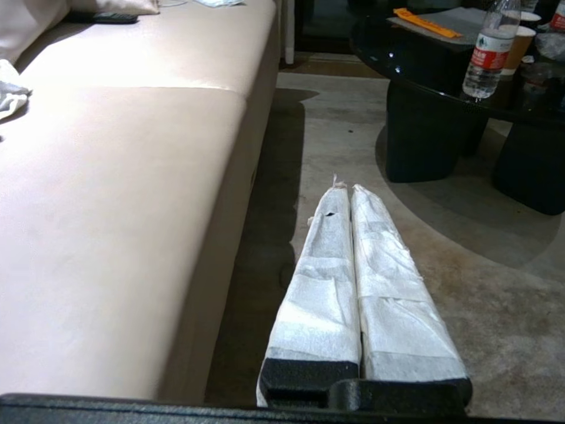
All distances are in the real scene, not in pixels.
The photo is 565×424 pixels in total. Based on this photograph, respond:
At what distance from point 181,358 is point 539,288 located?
0.919 metres

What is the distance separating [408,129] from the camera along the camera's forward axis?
3.596 feet

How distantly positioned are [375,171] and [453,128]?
294 millimetres

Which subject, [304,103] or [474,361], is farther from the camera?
[304,103]

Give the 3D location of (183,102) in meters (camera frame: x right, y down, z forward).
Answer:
(-0.181, -0.202, 0.726)

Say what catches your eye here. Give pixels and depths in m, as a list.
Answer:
- rug (524, 306): 0.873 m

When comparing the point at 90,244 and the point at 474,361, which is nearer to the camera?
the point at 90,244

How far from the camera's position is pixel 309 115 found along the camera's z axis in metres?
1.608

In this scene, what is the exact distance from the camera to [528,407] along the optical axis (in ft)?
2.287

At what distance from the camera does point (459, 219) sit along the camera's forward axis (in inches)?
43.68

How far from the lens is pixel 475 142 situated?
1.355 metres

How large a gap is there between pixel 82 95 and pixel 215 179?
0.367m

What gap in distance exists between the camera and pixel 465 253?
1005 millimetres

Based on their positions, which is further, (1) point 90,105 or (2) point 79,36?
(2) point 79,36

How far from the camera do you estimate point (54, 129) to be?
24.58 inches

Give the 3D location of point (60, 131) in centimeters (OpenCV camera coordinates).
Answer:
(-34.2, -12.4, 61.9)

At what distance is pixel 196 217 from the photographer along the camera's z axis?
19.16 inches

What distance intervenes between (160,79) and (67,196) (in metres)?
0.405
